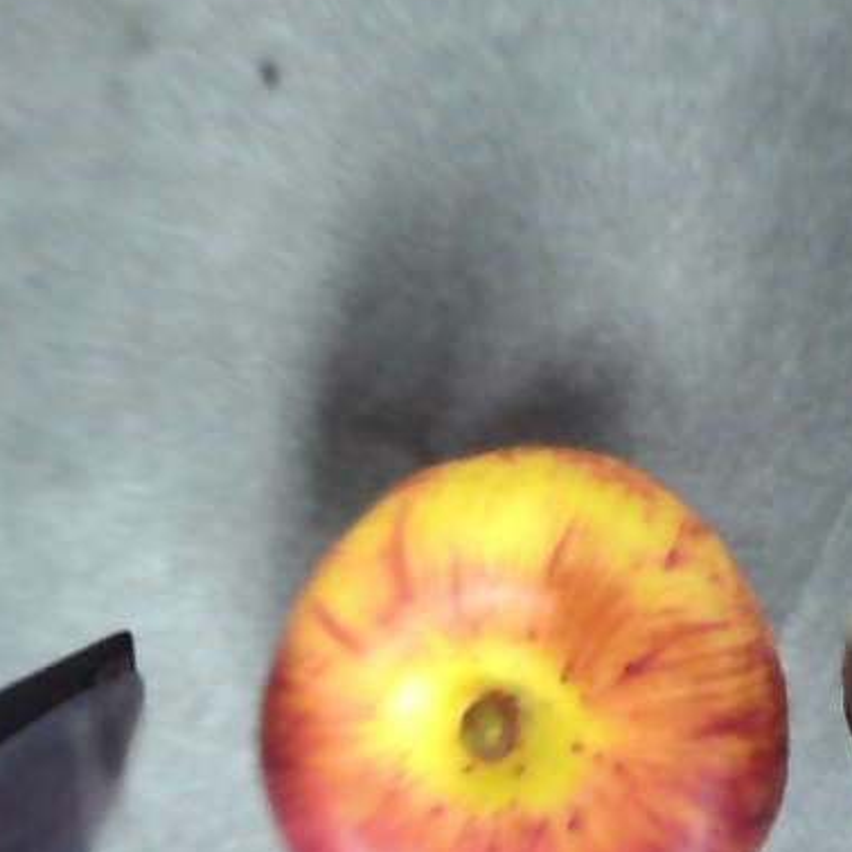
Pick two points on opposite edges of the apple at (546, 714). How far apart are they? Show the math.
True size ≈ 6.5 cm
Endpoints: (262, 711), (785, 718)
Size in the image = √((785 − 262)² + (718 − 711)²) = 523 px
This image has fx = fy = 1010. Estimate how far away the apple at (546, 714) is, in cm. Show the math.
Depth = focal length × true size / size in the image = 1010 × 6.5 / 523 = 12.6 cm
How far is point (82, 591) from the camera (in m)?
0.183
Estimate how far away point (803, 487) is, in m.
0.185
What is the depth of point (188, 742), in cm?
18.3
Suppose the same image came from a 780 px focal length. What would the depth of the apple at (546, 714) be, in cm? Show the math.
Depth = focal length × true size / size in the image = 780 × 6.5 / 523 = 9.7 cm
